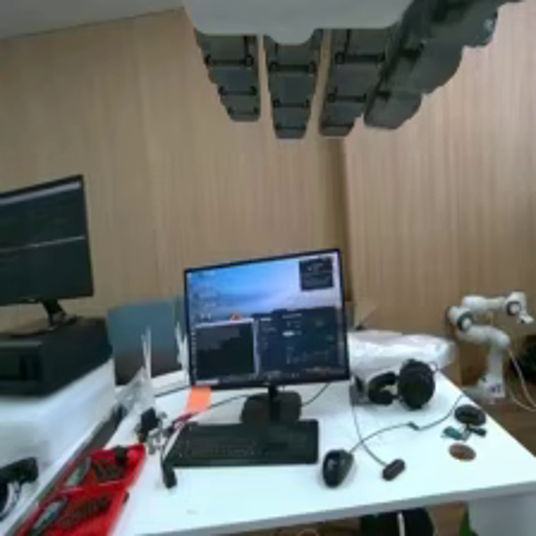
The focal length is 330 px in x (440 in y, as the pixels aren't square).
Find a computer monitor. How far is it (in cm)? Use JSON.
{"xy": [281, 321], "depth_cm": 109.1}
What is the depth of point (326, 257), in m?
1.076
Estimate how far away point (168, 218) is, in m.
2.808
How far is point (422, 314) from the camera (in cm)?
262.9
